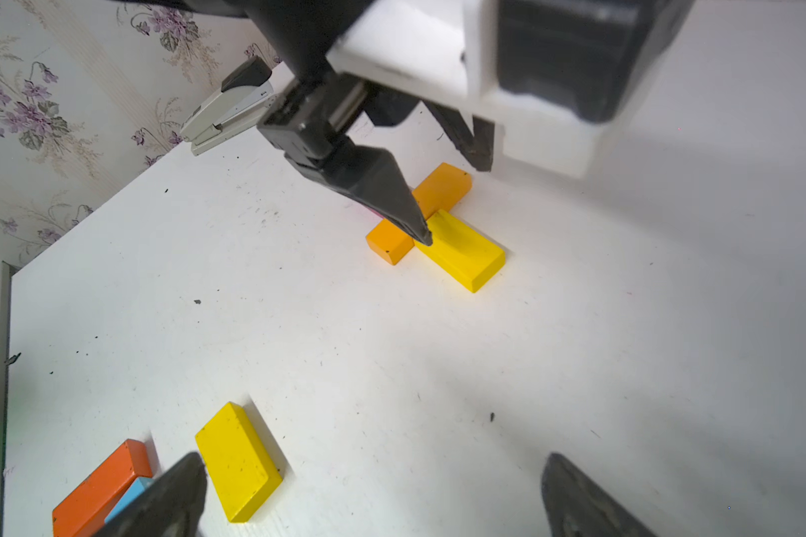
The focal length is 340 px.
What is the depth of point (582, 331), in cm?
19.0
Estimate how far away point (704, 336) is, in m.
0.171
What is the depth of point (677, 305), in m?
0.182
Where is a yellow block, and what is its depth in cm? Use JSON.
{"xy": [245, 478], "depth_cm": 19.4}
